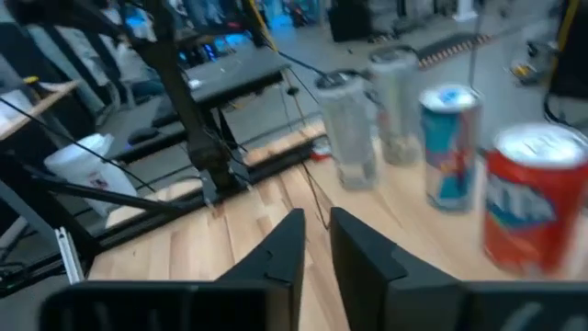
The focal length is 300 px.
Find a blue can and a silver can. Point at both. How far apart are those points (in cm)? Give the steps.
Blue can: pixel (450, 101), depth: about 28.0 cm
Silver can: pixel (340, 85), depth: about 34.5 cm
Gap across the image: about 9.9 cm
Depth gap = 34.5 - 28.0 = 6.5 cm
Distance = sqrt(gap across the image^2 + depth gap^2) = sqrt(9.9^2 + 6.5^2) = 11.8 cm
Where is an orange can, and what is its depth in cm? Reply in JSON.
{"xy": [537, 157], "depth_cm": 20.5}
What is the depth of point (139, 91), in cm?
389.5
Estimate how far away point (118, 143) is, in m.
1.15
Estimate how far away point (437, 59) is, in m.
3.13
